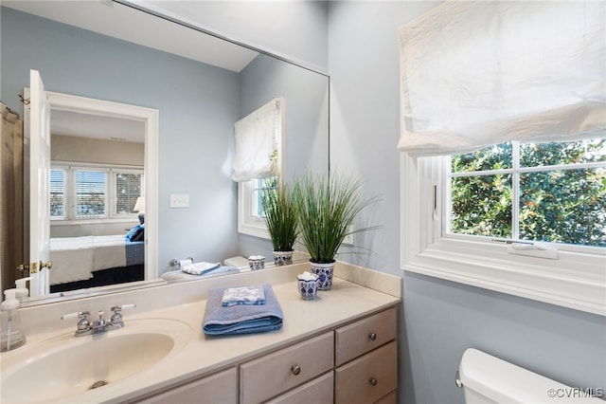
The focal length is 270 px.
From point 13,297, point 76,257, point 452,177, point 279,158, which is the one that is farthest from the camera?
point 279,158

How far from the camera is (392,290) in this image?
1278mm

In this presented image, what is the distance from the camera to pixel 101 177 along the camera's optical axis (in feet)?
3.36

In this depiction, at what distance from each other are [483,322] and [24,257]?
5.30 feet

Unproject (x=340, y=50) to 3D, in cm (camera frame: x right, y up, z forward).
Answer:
(22, 87, 158)

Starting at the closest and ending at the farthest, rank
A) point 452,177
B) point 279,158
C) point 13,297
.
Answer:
1. point 13,297
2. point 452,177
3. point 279,158

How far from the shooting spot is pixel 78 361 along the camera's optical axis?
0.85 metres

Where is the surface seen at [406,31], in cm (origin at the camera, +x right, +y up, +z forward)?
(45, 73, 117)

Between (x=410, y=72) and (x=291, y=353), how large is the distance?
3.90 ft

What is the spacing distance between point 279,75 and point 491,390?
1.58 metres

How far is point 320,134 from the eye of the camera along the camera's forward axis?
1659 mm

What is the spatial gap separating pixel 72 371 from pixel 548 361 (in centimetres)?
147

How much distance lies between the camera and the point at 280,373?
0.86m

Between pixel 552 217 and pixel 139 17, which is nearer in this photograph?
pixel 552 217

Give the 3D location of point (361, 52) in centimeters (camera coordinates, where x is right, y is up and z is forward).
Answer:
(31, 79, 144)

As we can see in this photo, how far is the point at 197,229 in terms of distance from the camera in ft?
4.17

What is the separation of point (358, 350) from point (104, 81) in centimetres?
142

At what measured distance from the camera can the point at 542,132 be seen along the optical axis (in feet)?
2.65

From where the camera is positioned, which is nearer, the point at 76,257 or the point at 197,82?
the point at 76,257

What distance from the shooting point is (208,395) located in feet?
2.41

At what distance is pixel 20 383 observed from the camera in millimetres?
726

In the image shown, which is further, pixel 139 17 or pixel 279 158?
pixel 279 158

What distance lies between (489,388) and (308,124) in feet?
4.65
